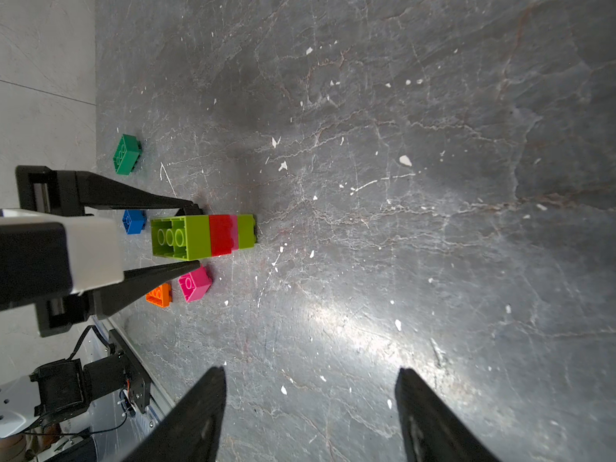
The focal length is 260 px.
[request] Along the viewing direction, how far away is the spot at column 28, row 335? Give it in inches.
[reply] 26 in
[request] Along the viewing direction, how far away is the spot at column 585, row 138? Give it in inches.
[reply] 5 in
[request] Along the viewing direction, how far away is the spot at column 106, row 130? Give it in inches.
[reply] 22 in
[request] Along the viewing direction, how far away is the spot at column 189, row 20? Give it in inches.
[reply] 13 in
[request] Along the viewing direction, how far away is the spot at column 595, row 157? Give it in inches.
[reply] 5 in
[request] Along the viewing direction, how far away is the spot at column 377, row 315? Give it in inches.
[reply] 8 in
